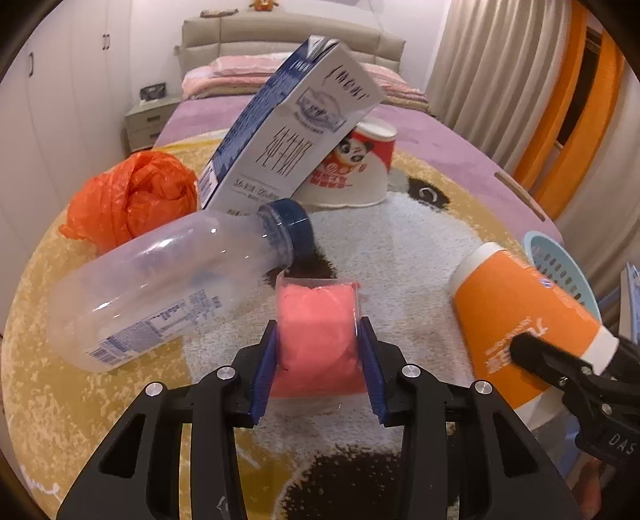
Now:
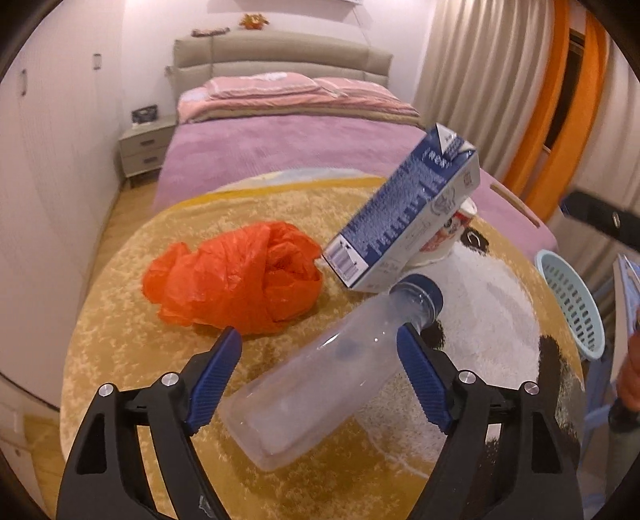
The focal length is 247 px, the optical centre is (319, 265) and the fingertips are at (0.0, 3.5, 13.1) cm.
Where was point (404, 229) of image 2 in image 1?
[251, 139]
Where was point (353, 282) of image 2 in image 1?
[206, 202]
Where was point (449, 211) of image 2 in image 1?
[337, 128]
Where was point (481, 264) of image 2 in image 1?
[430, 220]
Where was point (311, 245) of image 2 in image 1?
[179, 170]
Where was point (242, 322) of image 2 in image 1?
[108, 236]
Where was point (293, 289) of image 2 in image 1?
[149, 207]
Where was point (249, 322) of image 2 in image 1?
[113, 236]
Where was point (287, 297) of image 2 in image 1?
[144, 215]
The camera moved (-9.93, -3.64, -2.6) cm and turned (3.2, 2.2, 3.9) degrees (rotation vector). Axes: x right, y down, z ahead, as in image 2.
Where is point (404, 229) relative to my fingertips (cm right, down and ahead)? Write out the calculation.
In image 1: (251, 139)
Lens distortion: large, but it mostly cancels out here
Without the rotation = (251, 139) rotated by (-3.2, -2.2, -3.9) degrees = (235, 160)
Shift in x = 235 - 404 = -169 px
Pixels from centre = 235 - 319 = -84 px
Depth = (focal length * move right - pixels from centre * move ahead) / shift = (247 * (-9.93) - (-84) * (-2.6)) / (-169) = (-2452.71 - 218.4) / (-169) = -2671.11 / (-169) = 15.8 cm
Right of the camera ~ 5.7 cm
Down from the camera ~ -2.5 cm
From the fingertips = (right, down, depth) - fingertips = (5.7, -2.5, 15.8) - (0.0, 3.5, 13.1) = (5.7, -6.0, 2.7) cm
Between the fingers? no
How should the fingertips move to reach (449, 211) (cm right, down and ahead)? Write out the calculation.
In image 1: (337, 128)
Lens distortion: too large to triangulate
Estimated depth ~ 16.6 cm
Right of the camera ~ 9.9 cm
Down from the camera ~ -4.2 cm
From the fingertips = (right, down, depth) - fingertips = (9.9, -4.2, 16.6) - (0.0, 3.5, 13.1) = (9.9, -7.7, 3.5) cm
Between the fingers? no
